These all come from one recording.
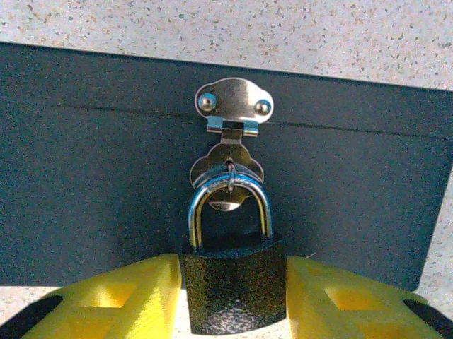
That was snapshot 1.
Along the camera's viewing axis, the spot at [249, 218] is nine centimetres out.
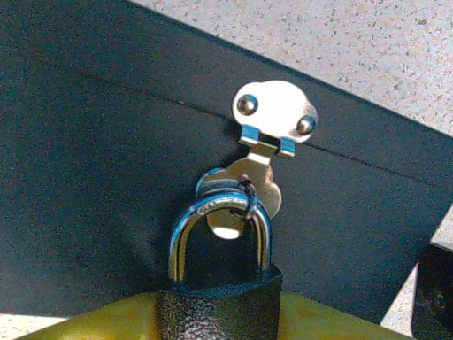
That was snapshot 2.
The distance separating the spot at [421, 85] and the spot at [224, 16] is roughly sixteen centimetres.
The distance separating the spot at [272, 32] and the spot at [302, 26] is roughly two centimetres.
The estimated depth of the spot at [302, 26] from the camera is twenty-one centimetres.
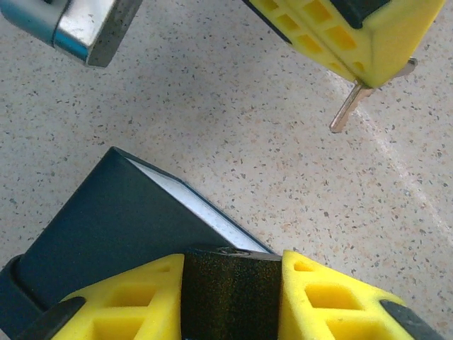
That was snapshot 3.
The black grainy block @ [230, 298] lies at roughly seven centimetres from the camera.
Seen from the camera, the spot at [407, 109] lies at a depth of twenty-two centimetres.
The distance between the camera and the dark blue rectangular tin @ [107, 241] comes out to ten centimetres.
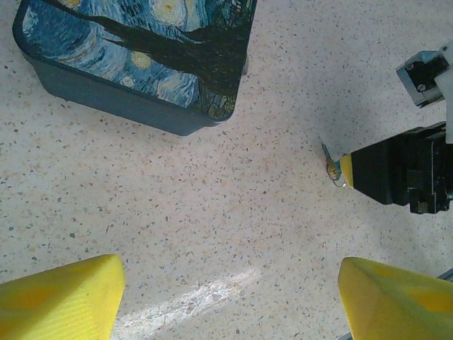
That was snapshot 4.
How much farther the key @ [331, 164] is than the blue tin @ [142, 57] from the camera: sixteen centimetres.
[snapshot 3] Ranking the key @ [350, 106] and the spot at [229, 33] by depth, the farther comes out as the spot at [229, 33].
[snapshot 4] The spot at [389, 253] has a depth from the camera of thirty-seven centimetres.
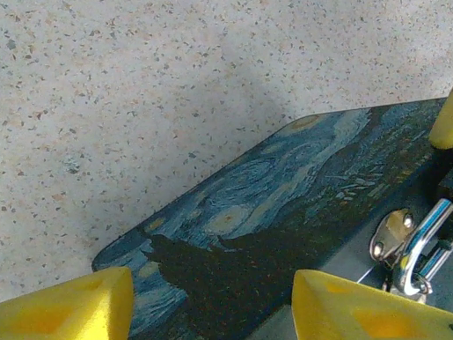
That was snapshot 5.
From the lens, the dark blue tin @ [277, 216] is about thirteen centimetres away.
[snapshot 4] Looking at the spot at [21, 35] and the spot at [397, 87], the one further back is the spot at [397, 87].
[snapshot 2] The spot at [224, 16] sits twenty centimetres from the camera.
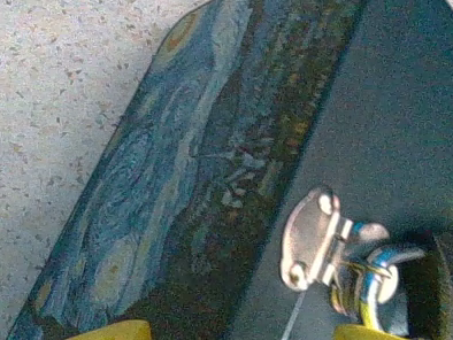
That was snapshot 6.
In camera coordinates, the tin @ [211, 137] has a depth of thirteen centimetres.
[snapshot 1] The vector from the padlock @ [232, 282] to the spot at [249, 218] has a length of two centimetres.
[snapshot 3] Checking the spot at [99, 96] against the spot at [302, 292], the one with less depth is the spot at [302, 292].
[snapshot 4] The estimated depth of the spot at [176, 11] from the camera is seventeen centimetres.
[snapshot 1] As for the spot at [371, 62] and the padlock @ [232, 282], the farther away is the spot at [371, 62].
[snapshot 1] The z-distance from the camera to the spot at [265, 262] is eight centimetres.
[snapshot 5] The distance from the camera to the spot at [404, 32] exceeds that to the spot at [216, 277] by nineteen centimetres.
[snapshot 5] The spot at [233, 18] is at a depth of twenty-three centimetres.
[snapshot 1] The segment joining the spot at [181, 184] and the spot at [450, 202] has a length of twenty-six centimetres.
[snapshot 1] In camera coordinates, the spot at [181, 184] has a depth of nine centimetres.
